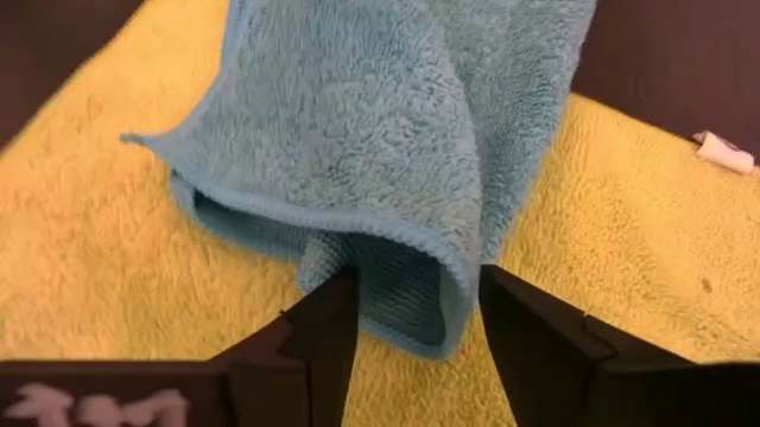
Question: From the wrist camera view, is the turquoise towel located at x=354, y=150 on the gripper's left side?
Answer: yes

Question: how far do I still have to push forward to be even with the turquoise towel
Measure in millimetres. Just the number.
Answer: 11

